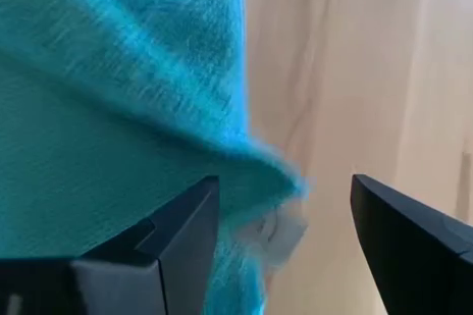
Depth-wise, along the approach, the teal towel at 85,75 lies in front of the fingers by 9 millimeters.
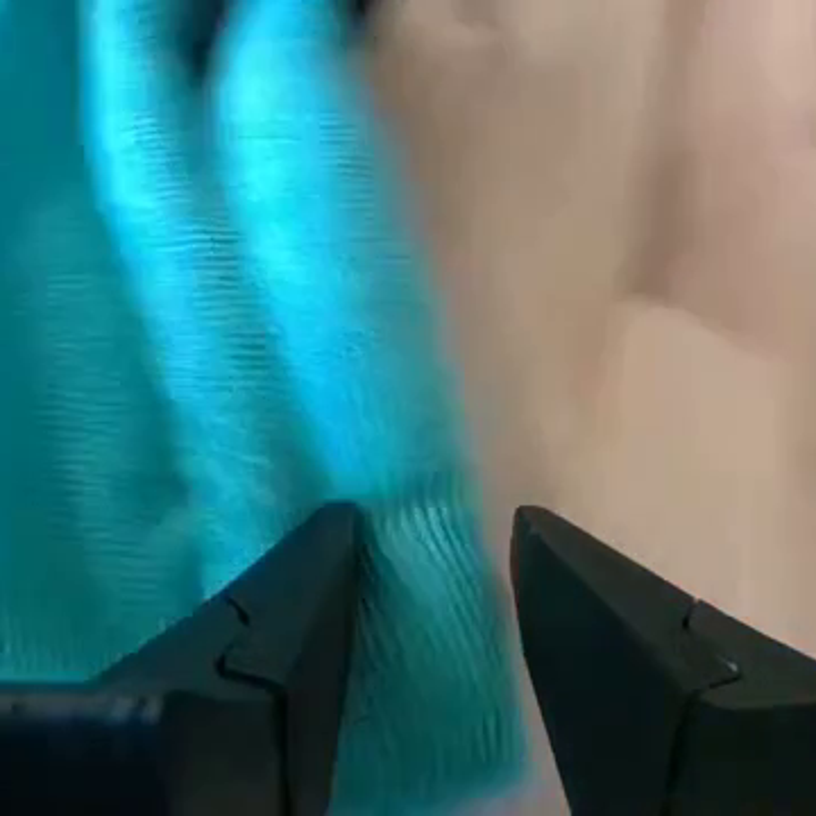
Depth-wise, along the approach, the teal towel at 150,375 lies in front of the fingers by 20 millimeters.
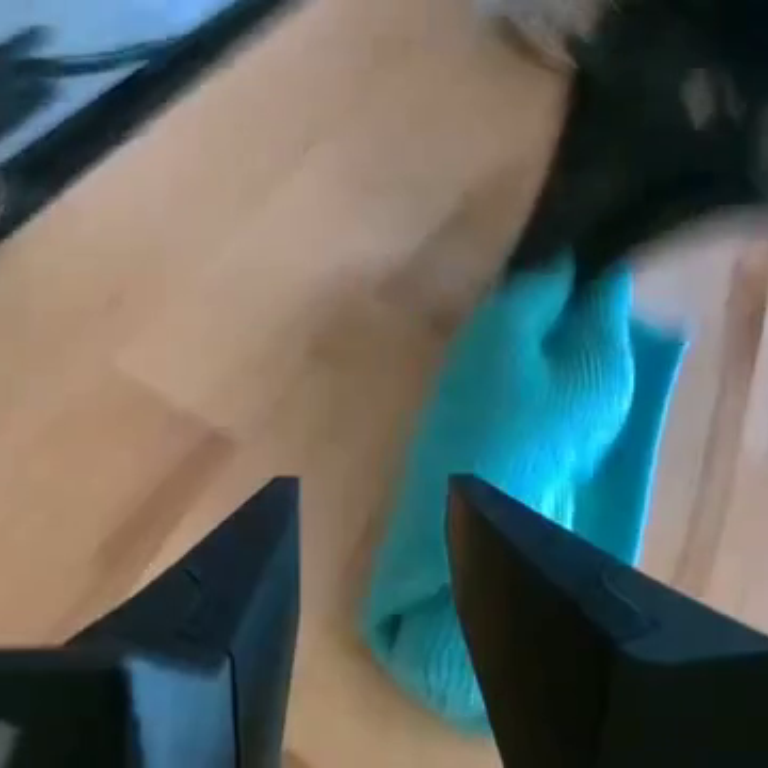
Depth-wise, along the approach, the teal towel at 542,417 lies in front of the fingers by 66 millimeters.
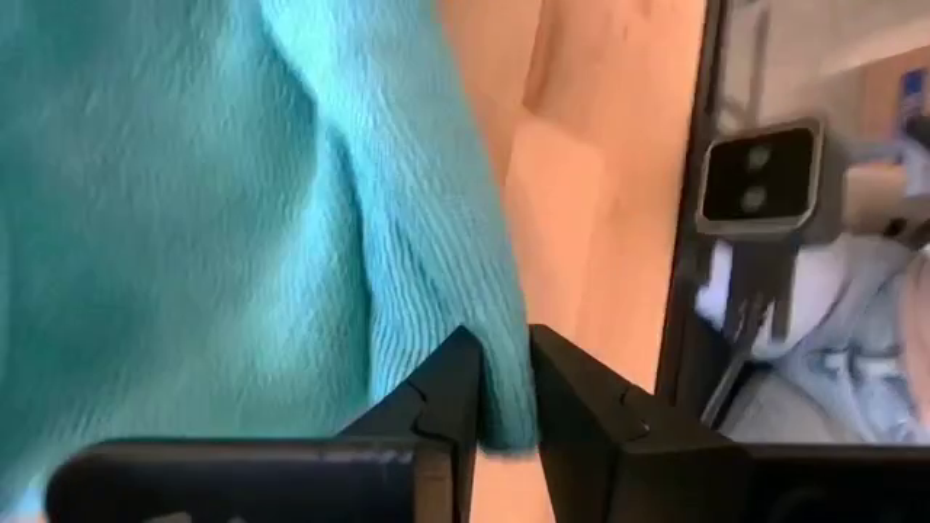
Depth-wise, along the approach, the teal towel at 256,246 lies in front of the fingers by 16 millimeters.
